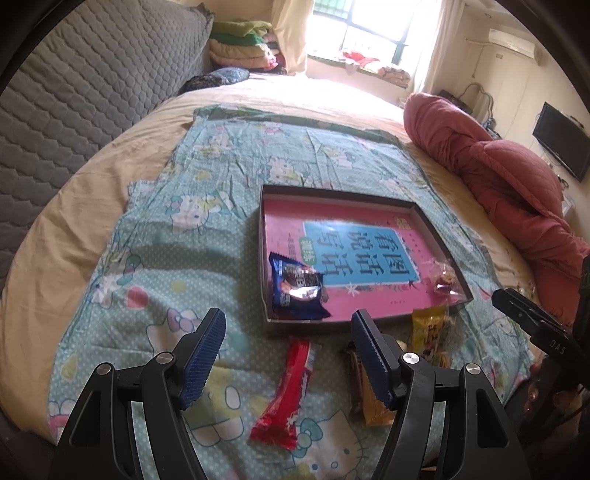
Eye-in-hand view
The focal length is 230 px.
The Euclidean distance from the cartoon-cat sheet located at (155,258) to the orange packet located at (372,406) measures 293 mm.
The Euclidean distance from the dark blue cookie packet located at (297,290) to the red wrapper located at (286,395) measures 104 mm.
The Euclidean distance from the yellow packet located at (430,332) to the point at (284,372) measures 145 mm.
The Euclidean distance from the point at (286,103) to the point at (437,285) measures 826 mm.
The Euclidean distance from the point at (127,259) to the point at (406,307) measures 368 mm.
The Euclidean distance from the point at (335,393) to the point at (422,174) measures 642 mm.
Checking the orange packet located at (372,406) against the point at (127,259), the farther from the camera turns out to be the point at (127,259).
